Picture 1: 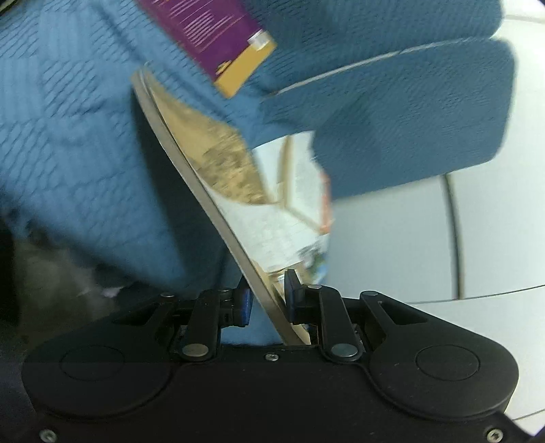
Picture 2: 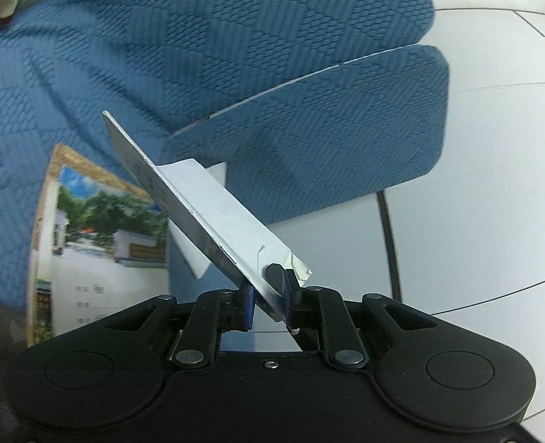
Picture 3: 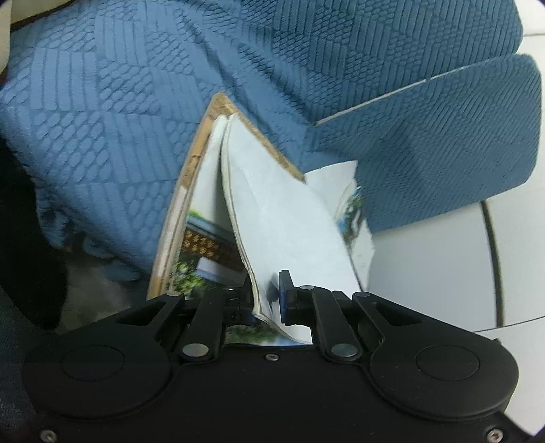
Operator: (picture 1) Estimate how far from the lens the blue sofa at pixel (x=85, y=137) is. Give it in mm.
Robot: 169 mm
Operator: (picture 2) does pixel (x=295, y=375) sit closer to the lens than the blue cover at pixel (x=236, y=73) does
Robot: yes
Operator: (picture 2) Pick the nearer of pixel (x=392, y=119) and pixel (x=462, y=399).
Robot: pixel (x=462, y=399)
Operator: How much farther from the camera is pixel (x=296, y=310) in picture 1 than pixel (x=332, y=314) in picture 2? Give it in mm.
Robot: 22 mm
